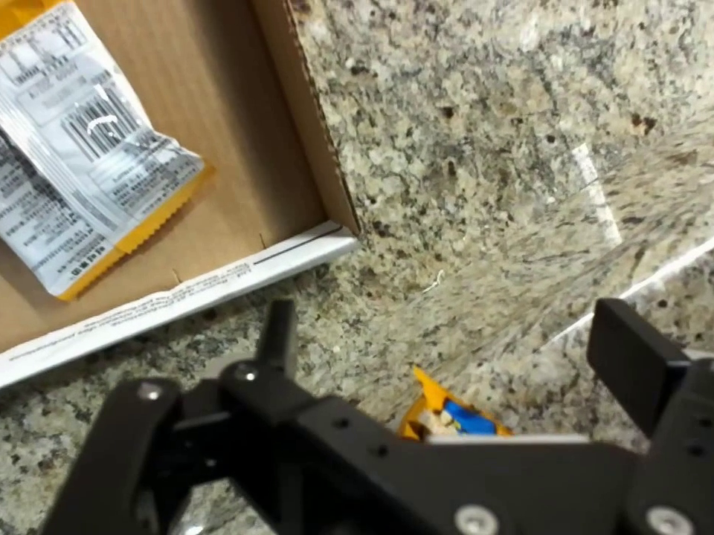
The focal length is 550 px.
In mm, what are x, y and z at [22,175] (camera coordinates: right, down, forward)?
(-137, -38, 221)

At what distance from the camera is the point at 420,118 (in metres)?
0.288

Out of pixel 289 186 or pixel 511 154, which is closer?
pixel 289 186

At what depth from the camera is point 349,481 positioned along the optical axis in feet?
0.264

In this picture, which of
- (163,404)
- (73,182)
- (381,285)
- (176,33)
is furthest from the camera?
(381,285)

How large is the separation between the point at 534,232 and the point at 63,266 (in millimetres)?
238

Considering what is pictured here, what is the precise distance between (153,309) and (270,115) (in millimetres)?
107

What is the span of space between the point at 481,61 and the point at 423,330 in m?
0.146

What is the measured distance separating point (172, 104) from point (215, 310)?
102 millimetres

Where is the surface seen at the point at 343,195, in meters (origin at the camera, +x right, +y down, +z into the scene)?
(-0.006, -0.032, 0.244)

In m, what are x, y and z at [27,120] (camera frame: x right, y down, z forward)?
(-0.132, -0.059, 0.216)

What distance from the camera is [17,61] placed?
0.215m

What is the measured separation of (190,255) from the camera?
265mm

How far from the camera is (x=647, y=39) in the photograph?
318 mm

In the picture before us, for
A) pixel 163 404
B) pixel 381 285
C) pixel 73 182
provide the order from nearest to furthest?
1. pixel 163 404
2. pixel 73 182
3. pixel 381 285

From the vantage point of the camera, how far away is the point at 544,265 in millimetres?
266

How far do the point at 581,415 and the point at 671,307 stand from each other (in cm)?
5.4

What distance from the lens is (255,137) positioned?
10.36 inches

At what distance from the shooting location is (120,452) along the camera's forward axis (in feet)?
0.296

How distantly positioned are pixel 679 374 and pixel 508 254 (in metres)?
0.176

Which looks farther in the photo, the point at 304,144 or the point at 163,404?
the point at 304,144

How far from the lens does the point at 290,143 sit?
0.268 m

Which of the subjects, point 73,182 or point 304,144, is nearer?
point 73,182
